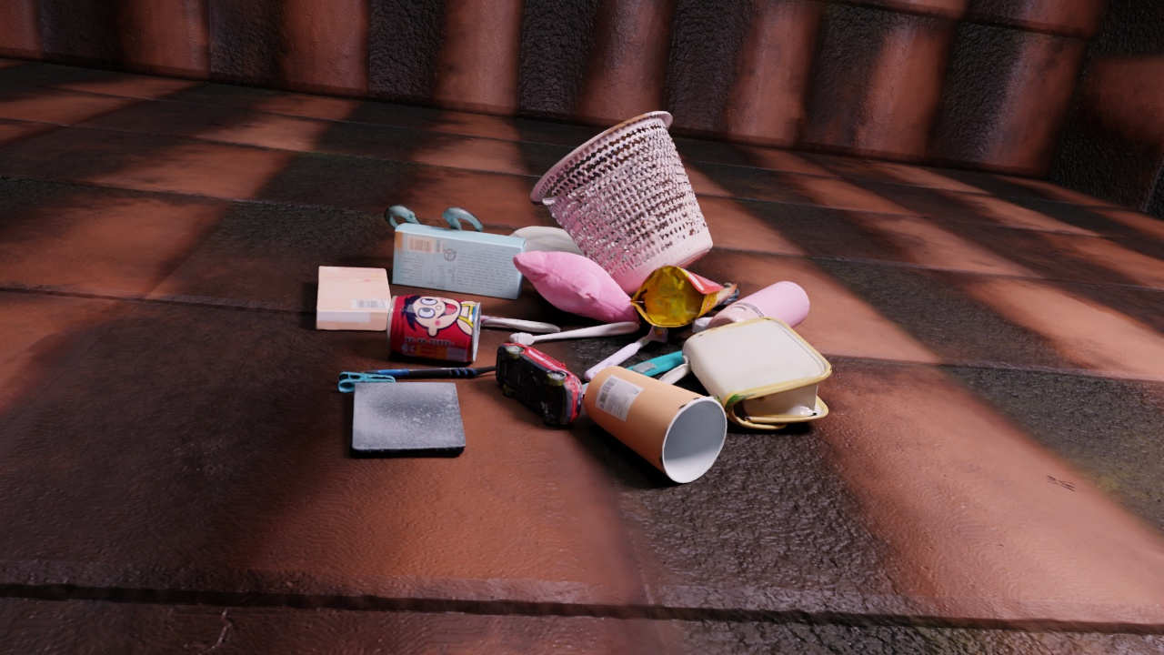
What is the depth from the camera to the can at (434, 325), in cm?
89.7
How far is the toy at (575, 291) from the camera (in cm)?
105.9
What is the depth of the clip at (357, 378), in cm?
81.4
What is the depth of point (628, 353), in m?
0.958
